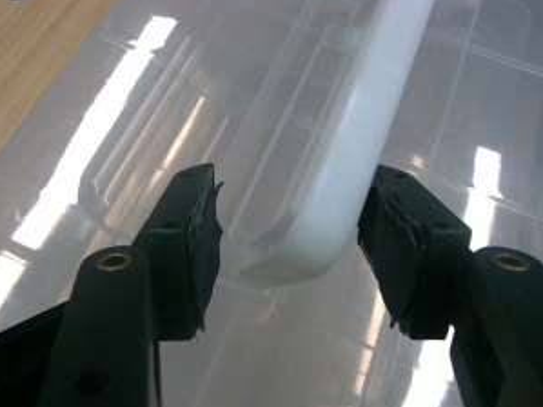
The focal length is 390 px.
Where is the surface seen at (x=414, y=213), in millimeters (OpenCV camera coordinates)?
(31, 2, 85)

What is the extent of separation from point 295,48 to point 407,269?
1.079ft

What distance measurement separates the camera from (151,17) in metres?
0.368

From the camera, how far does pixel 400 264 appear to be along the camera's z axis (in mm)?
87

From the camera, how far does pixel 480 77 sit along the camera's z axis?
37.9 cm

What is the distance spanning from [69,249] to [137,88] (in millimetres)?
149

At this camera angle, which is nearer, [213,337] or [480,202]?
[213,337]

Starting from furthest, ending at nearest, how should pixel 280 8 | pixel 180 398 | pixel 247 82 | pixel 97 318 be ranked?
1. pixel 280 8
2. pixel 247 82
3. pixel 180 398
4. pixel 97 318

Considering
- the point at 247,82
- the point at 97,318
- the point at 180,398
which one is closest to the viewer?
the point at 97,318

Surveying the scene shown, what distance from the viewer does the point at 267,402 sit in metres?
0.266

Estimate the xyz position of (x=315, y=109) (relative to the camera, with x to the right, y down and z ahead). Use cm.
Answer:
(3.8, -8.3, 34.8)

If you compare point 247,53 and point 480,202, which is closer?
point 480,202

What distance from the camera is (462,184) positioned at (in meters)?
0.337

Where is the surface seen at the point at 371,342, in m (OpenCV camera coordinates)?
(0.072, 0.100, 0.286)

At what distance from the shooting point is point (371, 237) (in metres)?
0.104

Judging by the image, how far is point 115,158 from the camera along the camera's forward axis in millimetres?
315

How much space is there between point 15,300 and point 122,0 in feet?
0.935

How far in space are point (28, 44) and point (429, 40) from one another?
37.8 cm

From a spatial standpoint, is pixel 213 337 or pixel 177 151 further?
pixel 177 151

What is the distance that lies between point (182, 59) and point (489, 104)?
28.7 centimetres

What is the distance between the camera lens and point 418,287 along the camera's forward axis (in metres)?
0.081

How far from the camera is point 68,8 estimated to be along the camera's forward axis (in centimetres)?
36.2

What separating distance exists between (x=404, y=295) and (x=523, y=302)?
2.4 cm
